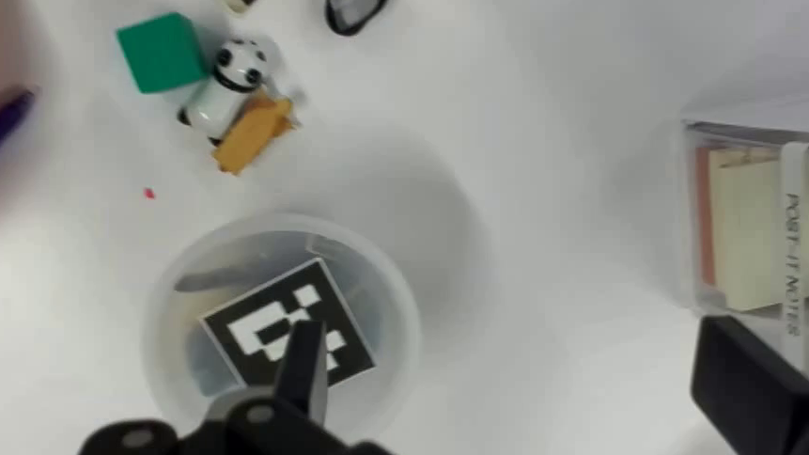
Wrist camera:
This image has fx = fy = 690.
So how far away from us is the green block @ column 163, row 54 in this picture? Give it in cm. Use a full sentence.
In camera coordinates, the green block @ column 163, row 54 has a depth of 31.5 cm.

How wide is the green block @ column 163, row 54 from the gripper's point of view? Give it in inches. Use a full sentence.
The span of the green block @ column 163, row 54 from edge to edge is 1.3 in.

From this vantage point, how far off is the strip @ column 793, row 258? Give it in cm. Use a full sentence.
The camera is separated from the strip @ column 793, row 258 by 28.1 cm.

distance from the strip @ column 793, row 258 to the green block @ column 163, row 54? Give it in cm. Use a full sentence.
The vector from the strip @ column 793, row 258 to the green block @ column 163, row 54 has a length of 28.6 cm.

